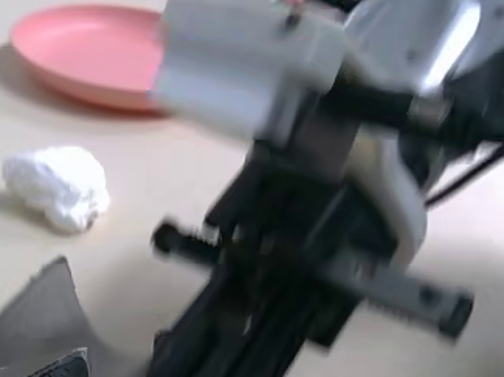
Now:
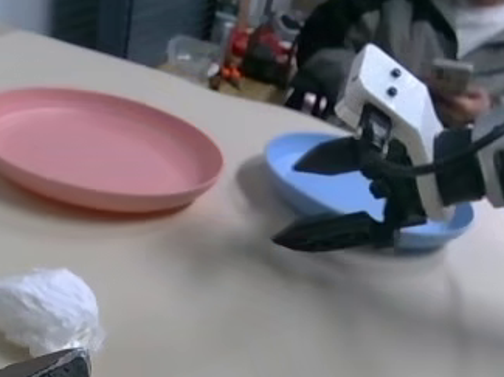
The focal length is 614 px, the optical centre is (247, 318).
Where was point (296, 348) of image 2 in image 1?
hidden
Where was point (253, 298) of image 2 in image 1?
hidden
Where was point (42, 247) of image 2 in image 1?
[68, 138]
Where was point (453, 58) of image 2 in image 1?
out of view
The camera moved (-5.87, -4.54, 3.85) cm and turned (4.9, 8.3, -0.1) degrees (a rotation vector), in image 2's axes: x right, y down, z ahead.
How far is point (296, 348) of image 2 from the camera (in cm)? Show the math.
In image 1: hidden, so can't triangulate
Depth by eye ≈ 34.7 cm
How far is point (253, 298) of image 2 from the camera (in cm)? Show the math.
In image 1: hidden, so can't triangulate
Depth by eye ≈ 37.7 cm
